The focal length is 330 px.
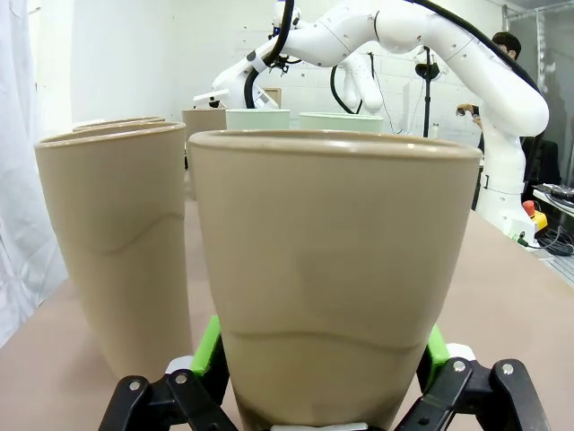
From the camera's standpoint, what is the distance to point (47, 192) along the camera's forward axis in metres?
0.12

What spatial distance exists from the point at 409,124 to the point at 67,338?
3149 mm

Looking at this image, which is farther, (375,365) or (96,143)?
(96,143)

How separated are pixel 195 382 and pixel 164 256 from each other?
0.299 ft

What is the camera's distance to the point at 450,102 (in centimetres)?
280.6

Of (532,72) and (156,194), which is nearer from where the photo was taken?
(156,194)

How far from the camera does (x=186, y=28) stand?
2856 millimetres

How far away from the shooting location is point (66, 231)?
0.13 m

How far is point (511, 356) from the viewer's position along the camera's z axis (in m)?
0.20

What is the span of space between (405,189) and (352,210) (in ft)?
0.04

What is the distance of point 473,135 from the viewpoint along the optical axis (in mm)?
2928

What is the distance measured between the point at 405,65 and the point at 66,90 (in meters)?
2.95

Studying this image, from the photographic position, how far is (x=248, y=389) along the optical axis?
0.287 feet

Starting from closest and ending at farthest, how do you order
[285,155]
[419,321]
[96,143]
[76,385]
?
[285,155], [419,321], [96,143], [76,385]

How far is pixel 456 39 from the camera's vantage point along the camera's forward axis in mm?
521

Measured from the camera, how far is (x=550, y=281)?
30.4cm

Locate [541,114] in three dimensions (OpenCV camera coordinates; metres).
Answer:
(0.539, -0.226, 0.514)

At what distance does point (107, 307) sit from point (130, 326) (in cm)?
1.7

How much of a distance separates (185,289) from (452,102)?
10.970ft

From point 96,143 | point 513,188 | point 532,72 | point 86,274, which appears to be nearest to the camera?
point 96,143

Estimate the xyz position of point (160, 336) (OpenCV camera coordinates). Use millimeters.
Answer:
(-75, 68, 175)

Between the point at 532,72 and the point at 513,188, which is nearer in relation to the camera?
the point at 513,188

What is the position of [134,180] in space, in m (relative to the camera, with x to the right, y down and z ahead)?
(-0.069, -0.018, 0.134)
